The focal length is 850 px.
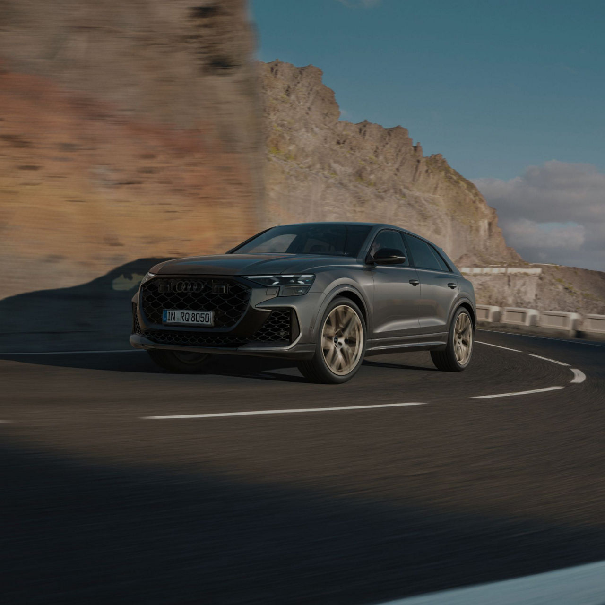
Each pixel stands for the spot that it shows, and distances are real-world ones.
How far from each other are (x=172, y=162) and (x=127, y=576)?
53.3 feet

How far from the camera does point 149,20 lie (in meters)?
20.4

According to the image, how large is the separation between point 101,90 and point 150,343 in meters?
11.4

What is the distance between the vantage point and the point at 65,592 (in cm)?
271

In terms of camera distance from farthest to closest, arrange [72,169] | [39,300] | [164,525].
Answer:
[72,169], [39,300], [164,525]

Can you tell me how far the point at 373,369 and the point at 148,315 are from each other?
3249 millimetres

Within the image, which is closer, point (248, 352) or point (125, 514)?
point (125, 514)

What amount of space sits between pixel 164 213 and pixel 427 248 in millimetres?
8065

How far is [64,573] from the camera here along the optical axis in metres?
2.88

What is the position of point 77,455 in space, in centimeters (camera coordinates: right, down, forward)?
(-125, 85, 474)

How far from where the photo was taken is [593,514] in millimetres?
4090

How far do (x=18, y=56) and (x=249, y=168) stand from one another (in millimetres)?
5554

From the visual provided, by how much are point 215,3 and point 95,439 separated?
19.3 metres

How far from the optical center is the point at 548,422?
6.93 metres

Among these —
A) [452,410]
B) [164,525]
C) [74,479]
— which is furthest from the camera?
[452,410]

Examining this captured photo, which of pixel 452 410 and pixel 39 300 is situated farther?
pixel 39 300

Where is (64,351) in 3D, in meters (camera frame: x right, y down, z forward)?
(-3.34, 0.69, 11.98)

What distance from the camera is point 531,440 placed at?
606 cm

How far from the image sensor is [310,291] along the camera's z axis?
8227 millimetres

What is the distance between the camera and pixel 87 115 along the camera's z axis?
17.7 meters

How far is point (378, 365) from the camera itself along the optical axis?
446 inches

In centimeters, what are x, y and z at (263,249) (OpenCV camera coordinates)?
(-44, -60, 974)

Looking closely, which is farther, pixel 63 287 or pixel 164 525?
pixel 63 287
